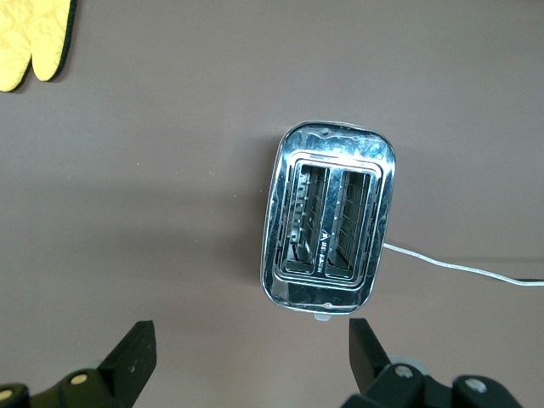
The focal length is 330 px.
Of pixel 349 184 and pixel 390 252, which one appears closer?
pixel 349 184

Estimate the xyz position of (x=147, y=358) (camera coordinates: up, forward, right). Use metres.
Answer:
(-0.066, 0.140, -0.054)

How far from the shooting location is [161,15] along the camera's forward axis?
557mm

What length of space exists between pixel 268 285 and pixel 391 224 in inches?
11.39

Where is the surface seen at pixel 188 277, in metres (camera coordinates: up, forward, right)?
(-0.135, 0.613, -0.160)

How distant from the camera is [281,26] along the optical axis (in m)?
0.56

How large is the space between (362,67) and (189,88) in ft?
1.00

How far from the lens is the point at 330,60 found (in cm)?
56.6

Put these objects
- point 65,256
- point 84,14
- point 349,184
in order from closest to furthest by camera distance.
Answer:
point 349,184
point 84,14
point 65,256

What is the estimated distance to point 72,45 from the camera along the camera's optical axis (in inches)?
22.13

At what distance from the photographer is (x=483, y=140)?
1.916ft

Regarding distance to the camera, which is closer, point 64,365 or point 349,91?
point 349,91

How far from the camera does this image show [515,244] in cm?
60.8

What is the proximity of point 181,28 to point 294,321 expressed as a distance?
1.854 feet

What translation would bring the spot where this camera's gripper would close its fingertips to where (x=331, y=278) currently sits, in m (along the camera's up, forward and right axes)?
(-0.035, 0.265, 0.085)

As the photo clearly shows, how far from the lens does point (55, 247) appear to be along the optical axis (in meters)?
0.60

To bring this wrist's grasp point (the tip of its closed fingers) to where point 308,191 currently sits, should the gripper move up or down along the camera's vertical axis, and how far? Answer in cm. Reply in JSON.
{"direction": "up", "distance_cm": 7.8}

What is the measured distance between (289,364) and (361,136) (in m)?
0.47

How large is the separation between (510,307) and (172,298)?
0.64m

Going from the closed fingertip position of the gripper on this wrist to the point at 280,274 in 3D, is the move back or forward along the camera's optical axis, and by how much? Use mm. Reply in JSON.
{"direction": "forward", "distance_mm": 263}

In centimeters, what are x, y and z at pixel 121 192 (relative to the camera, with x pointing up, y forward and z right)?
(2.3, 59.0, -27.5)

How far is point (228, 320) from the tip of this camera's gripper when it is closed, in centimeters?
49.5

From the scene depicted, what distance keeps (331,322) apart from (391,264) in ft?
0.52

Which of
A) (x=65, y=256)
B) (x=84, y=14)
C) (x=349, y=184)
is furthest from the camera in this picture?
(x=65, y=256)

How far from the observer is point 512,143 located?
0.58m

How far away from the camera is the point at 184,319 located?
624 millimetres

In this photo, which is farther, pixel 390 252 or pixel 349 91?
pixel 390 252
